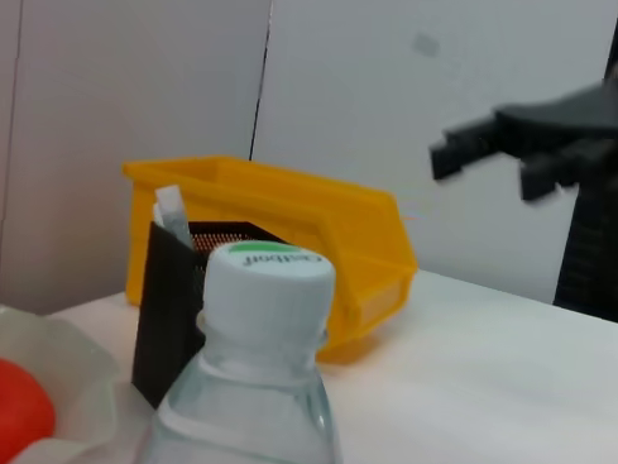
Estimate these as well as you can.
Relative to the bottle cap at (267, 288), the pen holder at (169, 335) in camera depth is farther.
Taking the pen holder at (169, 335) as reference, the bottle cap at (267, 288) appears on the right side in the photo.
